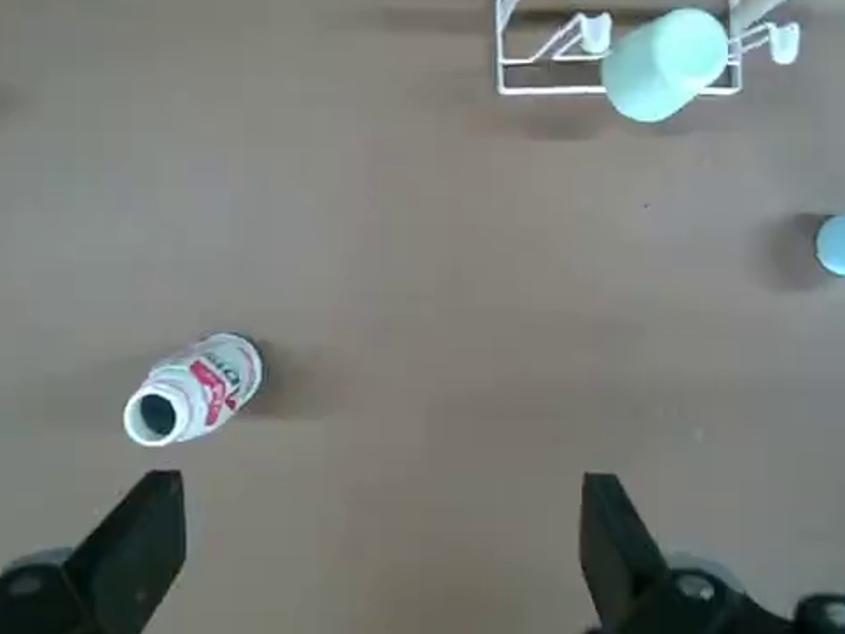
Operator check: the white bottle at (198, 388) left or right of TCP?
left
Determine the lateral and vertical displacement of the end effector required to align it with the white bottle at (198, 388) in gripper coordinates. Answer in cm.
14.8 to the left and 7.1 down
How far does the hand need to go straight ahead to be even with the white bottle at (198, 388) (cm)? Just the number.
28.8
